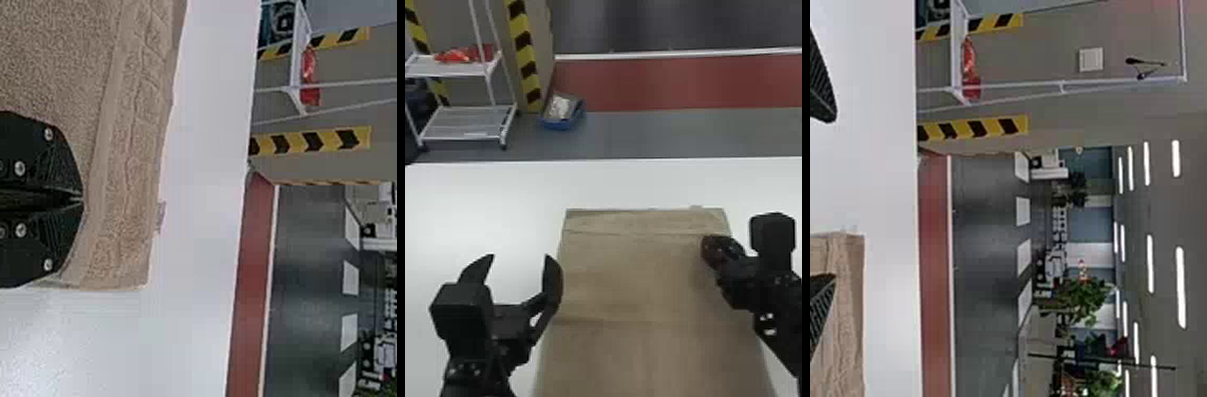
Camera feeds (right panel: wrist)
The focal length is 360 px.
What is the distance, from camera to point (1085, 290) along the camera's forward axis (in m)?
9.161

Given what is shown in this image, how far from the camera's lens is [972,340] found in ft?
12.223

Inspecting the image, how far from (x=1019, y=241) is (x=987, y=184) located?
262.3 cm

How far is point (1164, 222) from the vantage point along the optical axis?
712.3cm

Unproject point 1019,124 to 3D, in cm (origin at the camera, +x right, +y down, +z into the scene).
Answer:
(5.7, -43.2, 211.5)

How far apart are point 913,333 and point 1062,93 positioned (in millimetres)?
1619

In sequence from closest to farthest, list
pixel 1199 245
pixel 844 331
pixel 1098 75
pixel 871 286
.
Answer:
pixel 844 331, pixel 871 286, pixel 1098 75, pixel 1199 245

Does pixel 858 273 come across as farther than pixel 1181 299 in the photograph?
No

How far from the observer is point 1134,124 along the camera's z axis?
2.134 m

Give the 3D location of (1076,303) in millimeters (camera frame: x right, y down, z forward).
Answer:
(1609, 2512, 8769)

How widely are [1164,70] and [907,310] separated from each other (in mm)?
1935

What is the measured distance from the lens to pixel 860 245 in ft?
1.249

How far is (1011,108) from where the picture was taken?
83.05 inches

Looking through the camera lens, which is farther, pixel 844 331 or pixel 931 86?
pixel 931 86

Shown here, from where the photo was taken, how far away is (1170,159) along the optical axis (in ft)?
21.881

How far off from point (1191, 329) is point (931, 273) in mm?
4721

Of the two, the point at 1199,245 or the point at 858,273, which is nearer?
the point at 858,273

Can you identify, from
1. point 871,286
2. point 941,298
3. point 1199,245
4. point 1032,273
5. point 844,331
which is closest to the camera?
point 844,331

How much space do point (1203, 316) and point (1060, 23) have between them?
4.714 metres

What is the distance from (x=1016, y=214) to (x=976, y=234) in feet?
8.931

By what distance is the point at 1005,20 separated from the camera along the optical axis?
7.043 feet

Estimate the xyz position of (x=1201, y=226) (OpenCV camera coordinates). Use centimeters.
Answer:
(262.3, 37.4, 518.3)

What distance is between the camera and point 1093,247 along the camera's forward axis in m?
13.679
